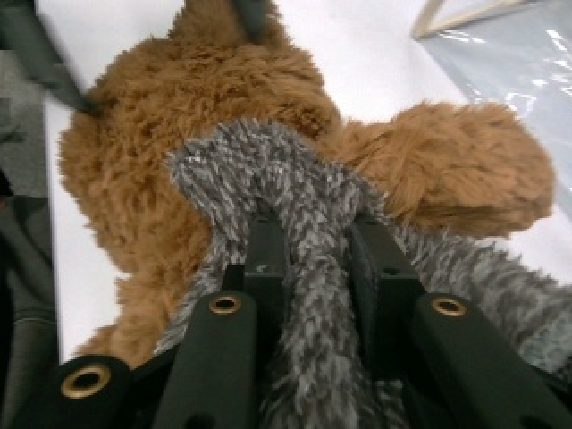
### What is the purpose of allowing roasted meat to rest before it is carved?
Resting allows the juices to be retained within the meat rather than running out when it is carved.

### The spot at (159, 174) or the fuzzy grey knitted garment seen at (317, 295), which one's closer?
the fuzzy grey knitted garment seen at (317, 295)

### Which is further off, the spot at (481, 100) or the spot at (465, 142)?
the spot at (481, 100)

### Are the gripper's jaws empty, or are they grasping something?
Grasping something grey and fuzzy

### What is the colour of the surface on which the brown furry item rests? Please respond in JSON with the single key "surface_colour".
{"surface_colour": "white"}

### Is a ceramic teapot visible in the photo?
No, there is no ceramic teapot visible in the photo.

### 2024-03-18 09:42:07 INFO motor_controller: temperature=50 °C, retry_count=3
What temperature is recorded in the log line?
The recorded temperature is 50 °C.

